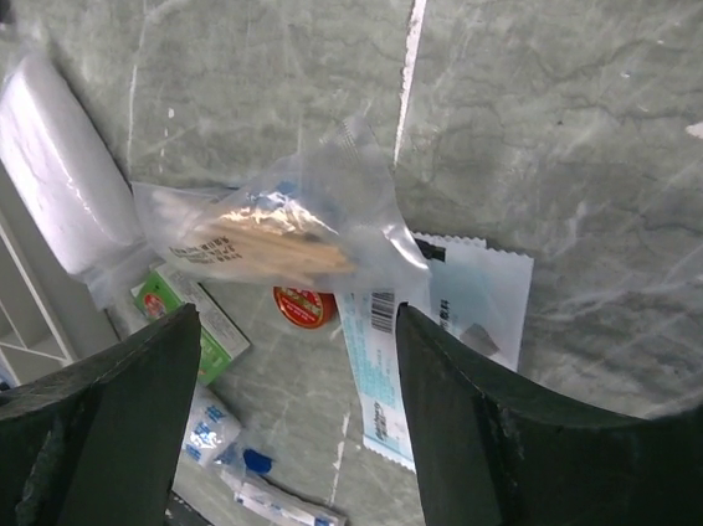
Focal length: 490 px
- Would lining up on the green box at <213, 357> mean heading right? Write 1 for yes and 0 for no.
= 0
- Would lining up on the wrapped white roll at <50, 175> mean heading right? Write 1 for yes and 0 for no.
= 0
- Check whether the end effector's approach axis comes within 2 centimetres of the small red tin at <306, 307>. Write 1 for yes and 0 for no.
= 0
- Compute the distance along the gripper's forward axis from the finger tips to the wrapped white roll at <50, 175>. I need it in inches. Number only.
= 3.6
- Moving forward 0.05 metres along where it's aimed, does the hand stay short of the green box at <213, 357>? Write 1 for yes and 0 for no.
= 0
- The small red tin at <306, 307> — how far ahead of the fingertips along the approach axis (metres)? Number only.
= 0.024
